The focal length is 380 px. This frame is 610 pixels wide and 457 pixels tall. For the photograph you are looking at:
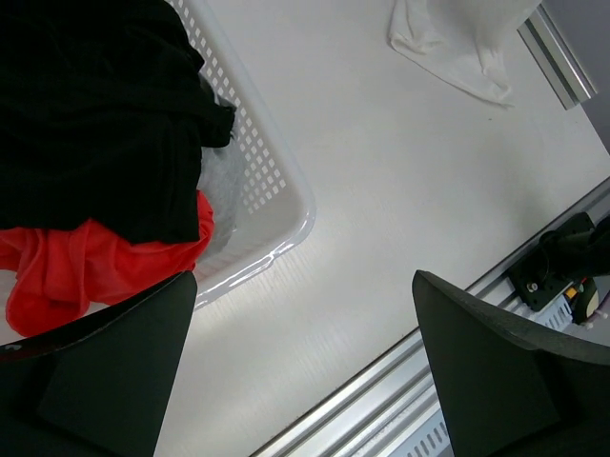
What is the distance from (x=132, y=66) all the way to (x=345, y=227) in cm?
28.0

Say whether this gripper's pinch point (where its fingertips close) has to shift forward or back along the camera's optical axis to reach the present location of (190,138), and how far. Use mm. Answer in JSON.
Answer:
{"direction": "forward", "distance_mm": 113}

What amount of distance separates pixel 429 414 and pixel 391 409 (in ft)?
0.169

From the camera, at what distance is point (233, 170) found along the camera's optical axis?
0.335m

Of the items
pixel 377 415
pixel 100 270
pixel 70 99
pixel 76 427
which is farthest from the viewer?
pixel 377 415

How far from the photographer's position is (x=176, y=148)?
0.248 metres

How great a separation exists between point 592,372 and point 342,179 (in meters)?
0.412

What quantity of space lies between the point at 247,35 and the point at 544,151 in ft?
1.604

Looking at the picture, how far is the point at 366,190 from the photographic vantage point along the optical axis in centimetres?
46.7

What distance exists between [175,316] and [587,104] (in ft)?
2.690

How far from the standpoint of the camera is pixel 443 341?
0.380ft

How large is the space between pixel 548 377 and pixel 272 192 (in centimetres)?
29.9

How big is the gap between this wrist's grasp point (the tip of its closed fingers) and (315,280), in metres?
0.274

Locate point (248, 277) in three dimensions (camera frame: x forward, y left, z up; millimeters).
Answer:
(297, 47, -34)

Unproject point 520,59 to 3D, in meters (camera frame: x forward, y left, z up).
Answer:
(0.619, -0.358, 0.293)

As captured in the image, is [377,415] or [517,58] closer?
[377,415]

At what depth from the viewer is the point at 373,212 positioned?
1.521ft

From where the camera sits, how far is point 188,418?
350 mm

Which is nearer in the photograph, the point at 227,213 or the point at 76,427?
the point at 76,427

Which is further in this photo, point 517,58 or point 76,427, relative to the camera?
point 517,58

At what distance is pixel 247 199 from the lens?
382mm

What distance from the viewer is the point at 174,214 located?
10.47 inches

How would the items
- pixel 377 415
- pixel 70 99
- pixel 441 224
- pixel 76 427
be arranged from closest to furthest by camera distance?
pixel 76 427, pixel 70 99, pixel 377 415, pixel 441 224

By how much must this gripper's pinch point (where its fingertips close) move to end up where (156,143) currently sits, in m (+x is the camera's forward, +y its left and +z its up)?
(0.080, 0.091, 0.073)

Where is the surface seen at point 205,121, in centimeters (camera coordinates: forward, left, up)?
(27.2, 7.4, 8.2)

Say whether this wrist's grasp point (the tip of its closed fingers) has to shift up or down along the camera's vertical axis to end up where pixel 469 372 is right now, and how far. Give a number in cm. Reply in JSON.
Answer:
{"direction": "down", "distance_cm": 1.9}

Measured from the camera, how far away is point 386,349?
0.432m
